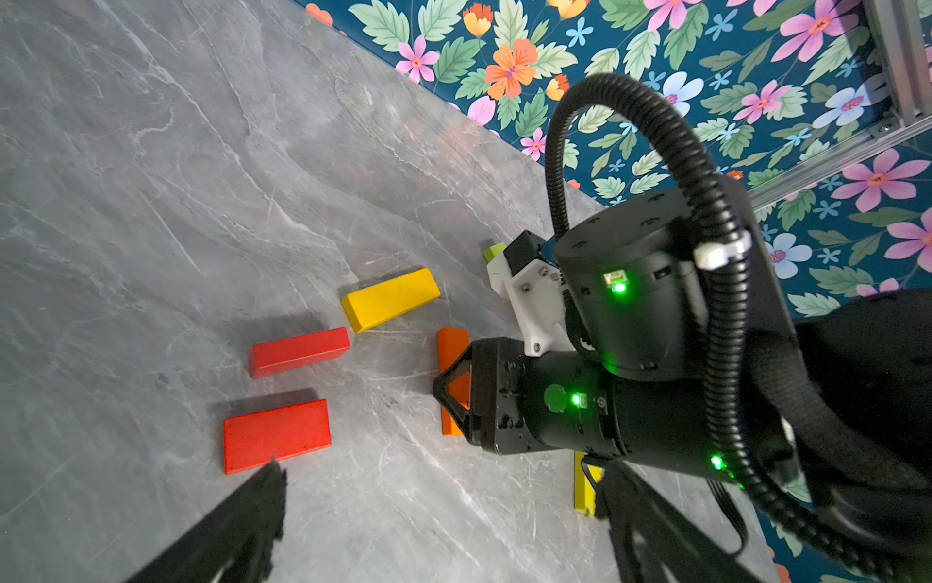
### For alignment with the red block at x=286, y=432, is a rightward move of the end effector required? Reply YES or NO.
NO

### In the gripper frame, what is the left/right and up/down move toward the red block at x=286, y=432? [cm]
left: 10.5 centimetres / down: 8.0 centimetres

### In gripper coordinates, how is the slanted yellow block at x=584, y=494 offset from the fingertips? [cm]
right: 13.7 centimetres / down: 23.3 centimetres / forward: 14.7 centimetres

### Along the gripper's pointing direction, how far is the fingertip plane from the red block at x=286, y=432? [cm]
~8.7 centimetres

